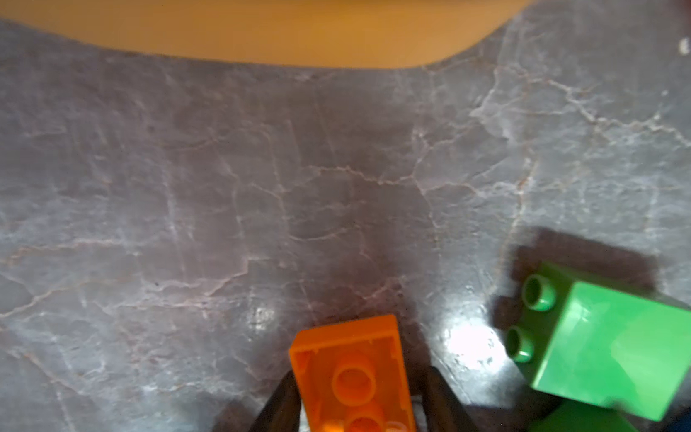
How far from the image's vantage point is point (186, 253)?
0.094m

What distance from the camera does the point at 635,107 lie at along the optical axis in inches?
2.88

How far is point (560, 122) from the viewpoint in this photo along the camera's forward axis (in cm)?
7.6

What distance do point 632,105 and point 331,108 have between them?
84 millimetres

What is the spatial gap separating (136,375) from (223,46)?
0.358 ft

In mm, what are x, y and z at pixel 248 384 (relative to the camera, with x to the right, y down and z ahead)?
(-34, 57, 101)

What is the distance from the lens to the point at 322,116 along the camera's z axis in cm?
8.2

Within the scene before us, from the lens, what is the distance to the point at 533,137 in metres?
0.077

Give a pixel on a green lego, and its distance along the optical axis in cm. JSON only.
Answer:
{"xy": [614, 344], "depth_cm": 7.0}

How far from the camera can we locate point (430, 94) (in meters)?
0.078

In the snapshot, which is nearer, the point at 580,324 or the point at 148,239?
the point at 580,324

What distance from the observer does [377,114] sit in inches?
3.18

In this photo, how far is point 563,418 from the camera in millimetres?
82

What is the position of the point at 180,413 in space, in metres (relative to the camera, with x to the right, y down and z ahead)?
(-0.061, 0.069, 0.106)

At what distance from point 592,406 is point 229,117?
135 mm

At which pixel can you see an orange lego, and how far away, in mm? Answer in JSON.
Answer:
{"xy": [355, 391], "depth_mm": 82}

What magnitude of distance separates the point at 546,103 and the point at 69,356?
0.578 ft
